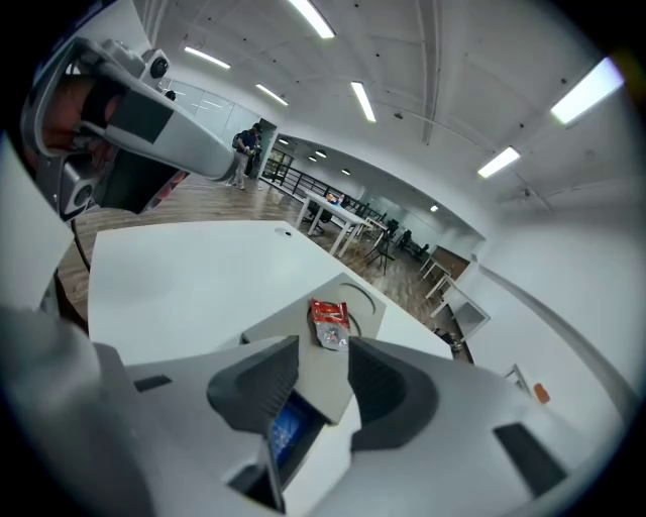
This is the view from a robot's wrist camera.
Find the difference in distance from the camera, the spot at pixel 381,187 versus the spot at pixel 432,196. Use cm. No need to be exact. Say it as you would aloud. one hundred sixty-one centimetres
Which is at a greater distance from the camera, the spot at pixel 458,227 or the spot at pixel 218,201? the spot at pixel 458,227
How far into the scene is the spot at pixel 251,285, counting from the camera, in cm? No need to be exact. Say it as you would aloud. twenty-six centimetres
